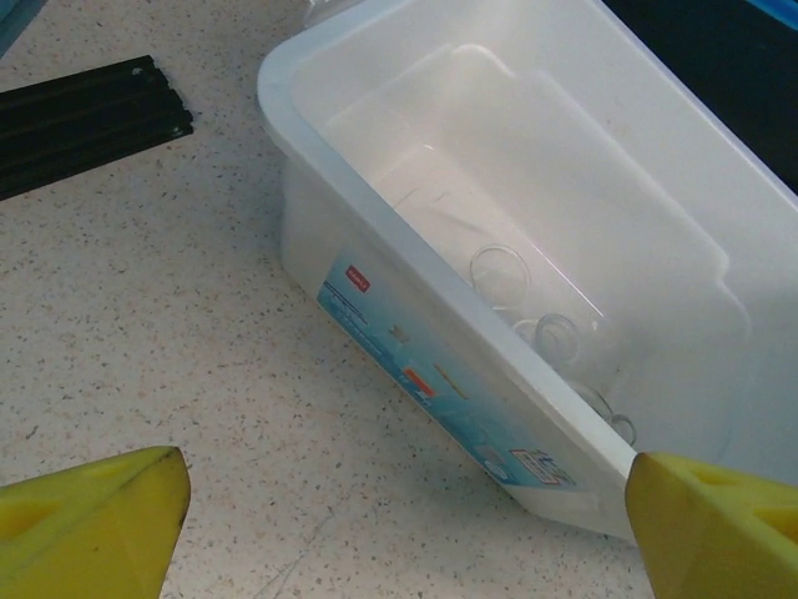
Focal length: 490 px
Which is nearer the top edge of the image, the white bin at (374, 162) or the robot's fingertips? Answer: the white bin at (374, 162)
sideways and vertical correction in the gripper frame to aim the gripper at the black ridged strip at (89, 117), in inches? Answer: 8.6 in to the left, then 1.3 in up
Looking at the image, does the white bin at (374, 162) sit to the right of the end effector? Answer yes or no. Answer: no
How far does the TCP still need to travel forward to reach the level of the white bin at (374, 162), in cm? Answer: about 33.2 cm
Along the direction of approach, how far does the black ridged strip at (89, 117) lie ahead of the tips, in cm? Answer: about 27.7 cm
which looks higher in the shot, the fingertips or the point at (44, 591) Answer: the fingertips
